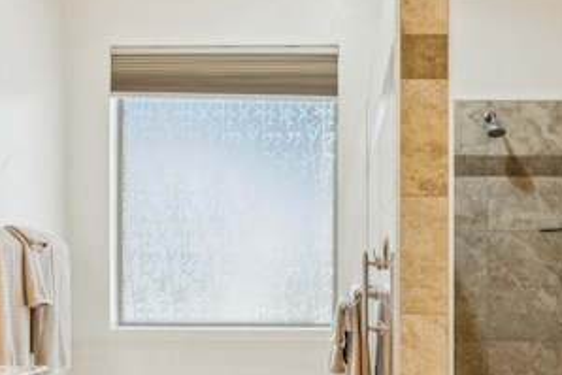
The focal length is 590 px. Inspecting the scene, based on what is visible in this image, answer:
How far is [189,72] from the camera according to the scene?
302cm

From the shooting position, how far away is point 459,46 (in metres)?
1.43

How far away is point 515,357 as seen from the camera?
1.51 meters

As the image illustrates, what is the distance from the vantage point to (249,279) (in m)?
2.92

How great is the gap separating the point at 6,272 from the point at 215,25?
4.95ft

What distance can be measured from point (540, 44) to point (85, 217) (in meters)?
2.20

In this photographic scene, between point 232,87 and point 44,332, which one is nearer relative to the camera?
point 44,332

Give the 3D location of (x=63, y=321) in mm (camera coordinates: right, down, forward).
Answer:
(-920, 577, 2556)

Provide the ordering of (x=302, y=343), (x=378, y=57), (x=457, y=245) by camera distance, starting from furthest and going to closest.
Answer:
(x=302, y=343)
(x=378, y=57)
(x=457, y=245)

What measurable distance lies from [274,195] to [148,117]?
74 cm

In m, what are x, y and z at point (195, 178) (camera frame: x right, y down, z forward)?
(-0.41, -0.03, 3.02)

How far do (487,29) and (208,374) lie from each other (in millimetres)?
2009

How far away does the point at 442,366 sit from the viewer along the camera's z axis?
4.29ft

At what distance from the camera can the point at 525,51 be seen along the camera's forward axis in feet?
5.24

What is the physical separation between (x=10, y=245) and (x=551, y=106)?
6.22 ft

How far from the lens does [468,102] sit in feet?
4.95

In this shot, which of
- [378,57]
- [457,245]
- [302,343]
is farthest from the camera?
[302,343]

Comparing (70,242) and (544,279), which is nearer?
(544,279)

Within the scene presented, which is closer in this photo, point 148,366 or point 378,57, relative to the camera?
point 378,57

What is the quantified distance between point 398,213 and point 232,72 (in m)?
1.82

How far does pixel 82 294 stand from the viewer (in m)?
2.91

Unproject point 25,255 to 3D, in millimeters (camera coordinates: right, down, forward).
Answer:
(-960, 267, 2323)

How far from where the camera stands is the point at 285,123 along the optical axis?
9.93 ft
